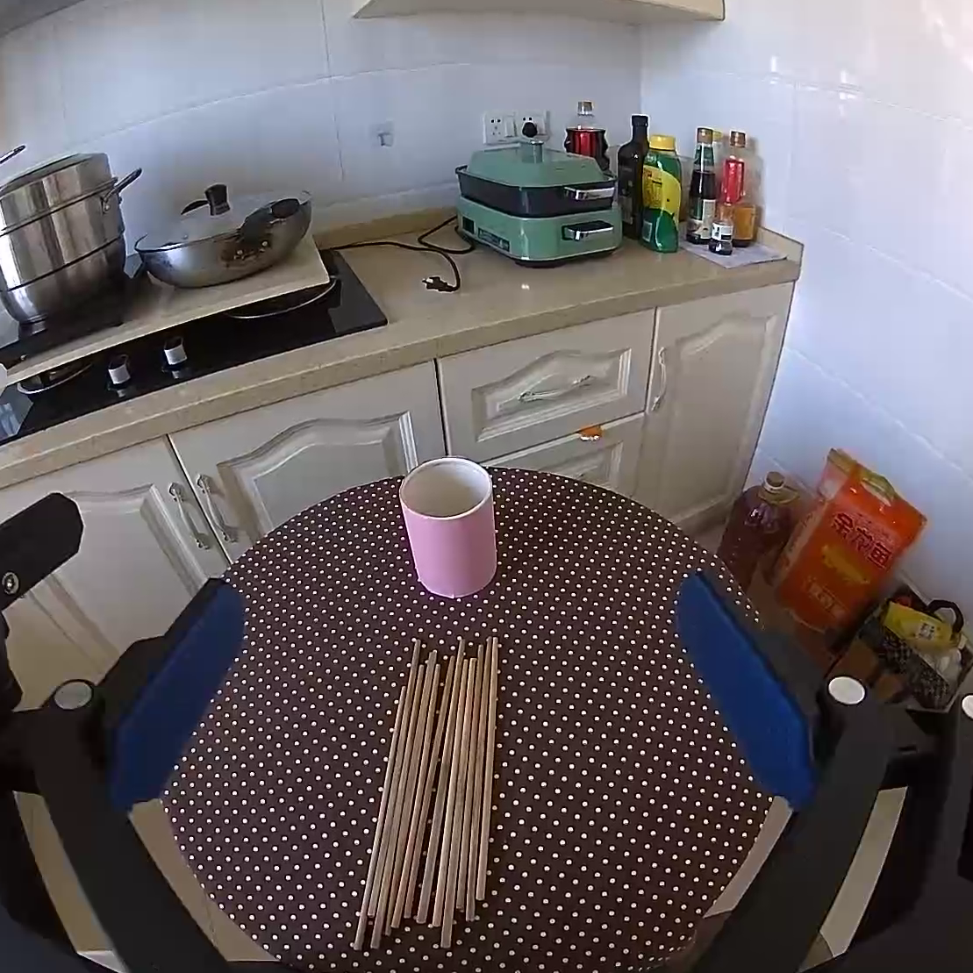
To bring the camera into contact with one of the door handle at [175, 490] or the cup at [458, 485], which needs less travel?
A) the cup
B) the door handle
A) the cup
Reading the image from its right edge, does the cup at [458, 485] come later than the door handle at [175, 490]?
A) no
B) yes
A) no
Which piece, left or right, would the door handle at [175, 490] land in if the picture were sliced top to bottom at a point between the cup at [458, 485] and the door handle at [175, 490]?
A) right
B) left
B) left
